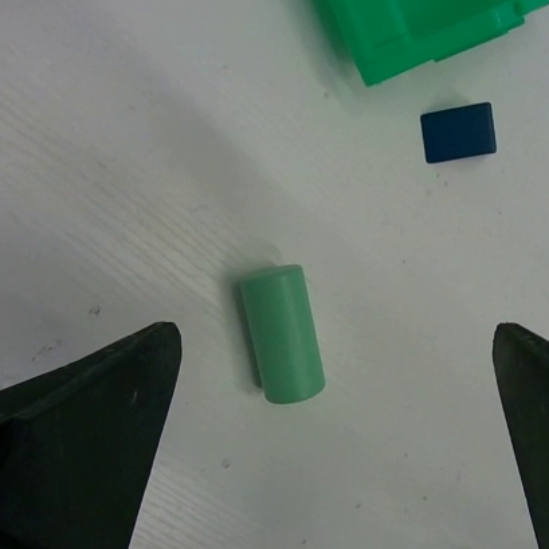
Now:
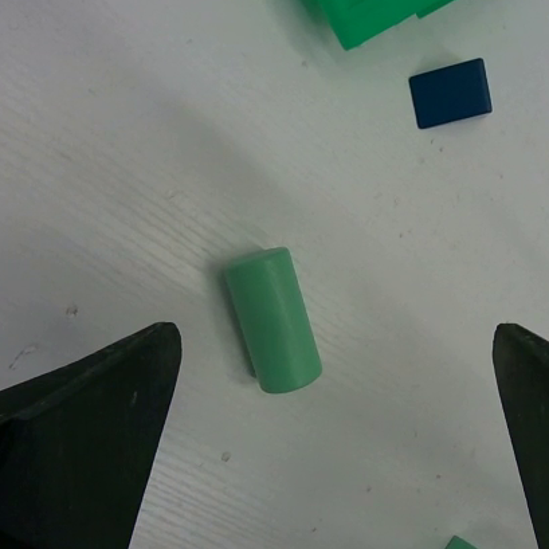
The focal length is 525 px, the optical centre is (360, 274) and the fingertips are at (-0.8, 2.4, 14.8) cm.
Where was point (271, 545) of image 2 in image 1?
out of view
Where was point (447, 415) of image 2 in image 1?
[437, 436]
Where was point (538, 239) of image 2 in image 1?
[532, 274]
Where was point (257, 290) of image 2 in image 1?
[269, 304]
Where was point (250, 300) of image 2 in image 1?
[263, 312]
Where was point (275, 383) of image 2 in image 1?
[279, 394]
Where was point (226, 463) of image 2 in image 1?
[225, 470]
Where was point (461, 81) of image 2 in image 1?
[469, 122]
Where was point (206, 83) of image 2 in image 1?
[234, 107]
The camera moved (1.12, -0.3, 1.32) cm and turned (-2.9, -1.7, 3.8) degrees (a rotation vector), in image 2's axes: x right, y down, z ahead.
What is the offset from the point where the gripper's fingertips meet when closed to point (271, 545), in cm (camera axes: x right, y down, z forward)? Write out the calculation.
Match in image 1: out of view, so can't triangulate
Depth: about 24.5 cm
Right of the camera: about -4.2 cm
Down from the camera: about 12.8 cm
Offset = (right, down, depth) - fingertips = (-4.2, 12.8, 24.5) - (-0.8, 2.4, 14.8) = (-3.4, 10.4, 9.7) cm
Is that point where the fingertips would close? no
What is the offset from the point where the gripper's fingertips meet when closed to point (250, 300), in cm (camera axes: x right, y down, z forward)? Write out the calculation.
Match in image 1: (263, 312)
Lens distortion: small
With the camera's turn undone = (263, 312) rotated by (2.9, 1.7, -3.8) degrees = (281, 291)
Shift in x = 281 - 250 = 31 px
Pixels from centre = 281 - 360 = -79 px
Depth = (focal length * move right - pixels from centre * move ahead) / shift = (525 * 1.12 - (-79) * 1.32) / 31 = (588 - (-104.28)) / 31 = 692.28 / 31 = 22.3 cm
Right of the camera = (x - centre x) * depth / focal length = (250 - 360) * 22.3 / 525 = -4.7 cm
Down from the camera = (y - centre y) * depth / focal length = (300 - 274) * 22.3 / 525 = 1.1 cm
Offset = (right, down, depth) - fingertips = (-4.7, 1.1, 22.3) - (-0.8, 2.4, 14.8) = (-3.9, -1.3, 7.5) cm
Is that point where the fingertips would close? no
